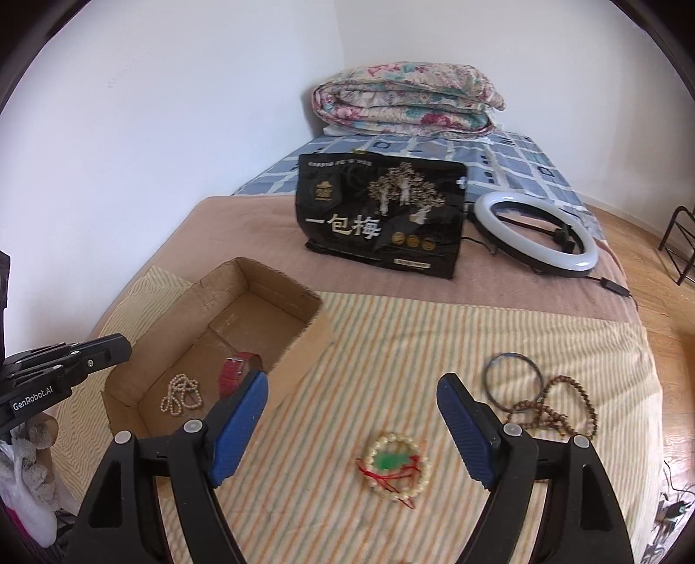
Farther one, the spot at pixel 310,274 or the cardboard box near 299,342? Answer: the spot at pixel 310,274
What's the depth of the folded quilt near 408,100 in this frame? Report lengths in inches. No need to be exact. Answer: 31 inches
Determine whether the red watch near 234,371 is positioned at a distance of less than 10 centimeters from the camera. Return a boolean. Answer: false
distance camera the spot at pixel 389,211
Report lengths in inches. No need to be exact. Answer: 13 inches
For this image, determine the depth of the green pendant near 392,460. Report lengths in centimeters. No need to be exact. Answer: 20 centimeters
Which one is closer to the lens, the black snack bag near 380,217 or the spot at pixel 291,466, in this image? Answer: the spot at pixel 291,466
